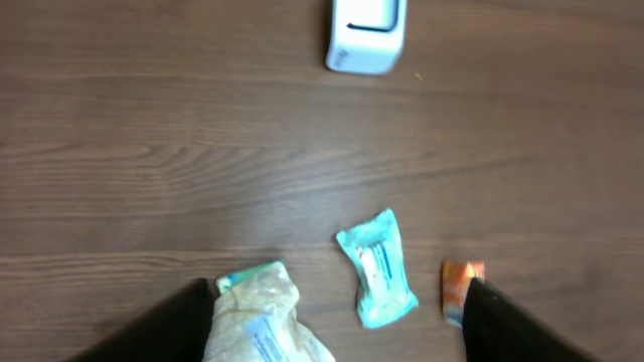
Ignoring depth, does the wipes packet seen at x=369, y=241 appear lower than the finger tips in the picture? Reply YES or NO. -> NO.
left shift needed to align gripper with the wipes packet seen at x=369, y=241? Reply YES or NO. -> NO.
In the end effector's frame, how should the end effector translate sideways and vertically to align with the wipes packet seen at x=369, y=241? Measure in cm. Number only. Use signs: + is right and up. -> 5.5, -16.3
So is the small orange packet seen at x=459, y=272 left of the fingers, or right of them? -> right
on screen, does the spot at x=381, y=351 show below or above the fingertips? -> Below.
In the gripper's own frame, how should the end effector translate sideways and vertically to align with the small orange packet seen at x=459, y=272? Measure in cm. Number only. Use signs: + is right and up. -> 16.8, -20.4
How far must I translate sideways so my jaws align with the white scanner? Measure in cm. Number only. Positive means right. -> 5.4
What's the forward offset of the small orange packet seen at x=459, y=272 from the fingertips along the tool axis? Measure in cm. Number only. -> 24.1
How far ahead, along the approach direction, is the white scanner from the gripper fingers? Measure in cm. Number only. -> 36.6
